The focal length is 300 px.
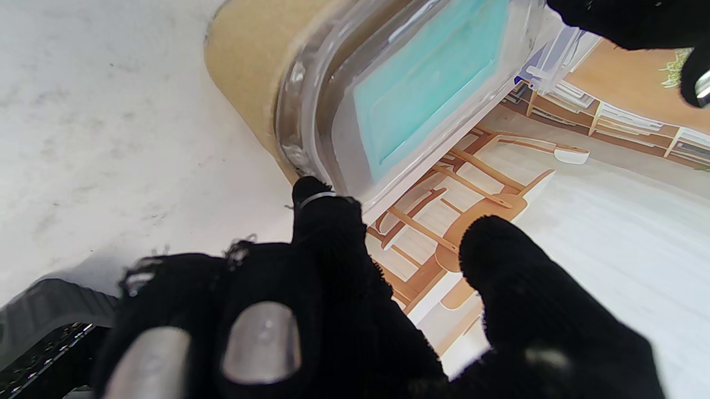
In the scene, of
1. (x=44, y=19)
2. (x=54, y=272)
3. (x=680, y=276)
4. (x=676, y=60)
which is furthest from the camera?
(x=676, y=60)

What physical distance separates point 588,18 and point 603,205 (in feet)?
1.32

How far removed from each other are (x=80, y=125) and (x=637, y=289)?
54.0cm

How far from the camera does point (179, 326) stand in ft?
0.17

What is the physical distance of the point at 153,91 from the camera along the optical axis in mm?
126

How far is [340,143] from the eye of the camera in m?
0.11

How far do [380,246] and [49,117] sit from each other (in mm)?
399

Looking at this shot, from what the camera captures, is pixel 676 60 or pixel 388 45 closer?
pixel 388 45

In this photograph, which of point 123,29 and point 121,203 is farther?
point 121,203

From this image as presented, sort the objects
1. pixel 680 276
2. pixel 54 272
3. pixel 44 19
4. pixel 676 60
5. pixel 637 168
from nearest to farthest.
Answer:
pixel 44 19 < pixel 54 272 < pixel 680 276 < pixel 637 168 < pixel 676 60

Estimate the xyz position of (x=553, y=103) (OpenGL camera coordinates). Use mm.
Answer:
(413, 200, -595)

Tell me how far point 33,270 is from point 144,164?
6.7 cm

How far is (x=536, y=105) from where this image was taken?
23.58 inches

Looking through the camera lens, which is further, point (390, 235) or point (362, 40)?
point (390, 235)

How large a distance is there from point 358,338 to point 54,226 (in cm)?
14.5

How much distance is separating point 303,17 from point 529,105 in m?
0.65

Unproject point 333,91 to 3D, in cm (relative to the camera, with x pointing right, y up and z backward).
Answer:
(-0.4, 3.7, -9.9)

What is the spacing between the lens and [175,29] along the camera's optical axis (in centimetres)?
11.8

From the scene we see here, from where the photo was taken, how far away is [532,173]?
503 mm

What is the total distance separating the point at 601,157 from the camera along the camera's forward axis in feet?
1.66

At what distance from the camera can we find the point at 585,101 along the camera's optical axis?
23.34 inches

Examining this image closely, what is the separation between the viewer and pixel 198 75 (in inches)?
5.29

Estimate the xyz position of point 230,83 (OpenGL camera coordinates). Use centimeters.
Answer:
(-4.6, 4.8, -12.2)
